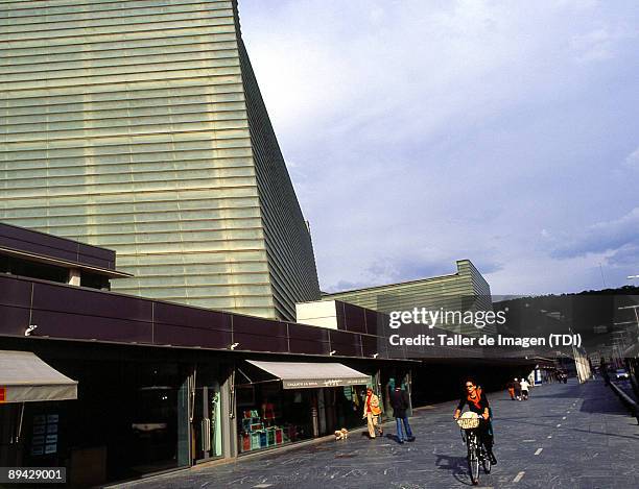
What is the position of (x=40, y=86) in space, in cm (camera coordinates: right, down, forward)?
(-2949, -1676, 5491)

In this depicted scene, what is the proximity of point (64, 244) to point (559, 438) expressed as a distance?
2411 centimetres

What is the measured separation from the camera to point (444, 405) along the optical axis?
40812 mm

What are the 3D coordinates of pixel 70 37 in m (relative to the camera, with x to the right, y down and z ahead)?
(-27.43, -22.89, 57.28)

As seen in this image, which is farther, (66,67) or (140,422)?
(66,67)

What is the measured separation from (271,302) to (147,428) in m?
31.2

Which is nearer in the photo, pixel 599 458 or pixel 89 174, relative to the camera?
pixel 599 458

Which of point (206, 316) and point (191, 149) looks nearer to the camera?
point (206, 316)

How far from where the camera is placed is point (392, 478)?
1020 centimetres

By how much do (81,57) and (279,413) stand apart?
5146 cm

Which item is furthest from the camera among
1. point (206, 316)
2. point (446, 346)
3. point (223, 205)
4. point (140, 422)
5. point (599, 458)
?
point (223, 205)

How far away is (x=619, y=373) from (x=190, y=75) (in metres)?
73.8

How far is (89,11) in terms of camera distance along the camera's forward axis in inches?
2325

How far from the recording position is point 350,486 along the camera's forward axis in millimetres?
9680

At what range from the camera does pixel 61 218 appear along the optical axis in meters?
49.6

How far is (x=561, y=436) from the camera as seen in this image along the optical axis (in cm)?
1506

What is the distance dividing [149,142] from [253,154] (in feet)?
35.4

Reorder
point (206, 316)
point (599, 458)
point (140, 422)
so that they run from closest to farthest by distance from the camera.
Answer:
point (599, 458)
point (140, 422)
point (206, 316)

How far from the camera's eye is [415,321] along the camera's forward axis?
3406 centimetres

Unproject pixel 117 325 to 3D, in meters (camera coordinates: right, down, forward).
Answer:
(-4.98, 2.01, 12.82)

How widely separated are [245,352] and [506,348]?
2153 inches

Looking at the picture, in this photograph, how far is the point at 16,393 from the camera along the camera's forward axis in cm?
862

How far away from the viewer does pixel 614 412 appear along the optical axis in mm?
22172
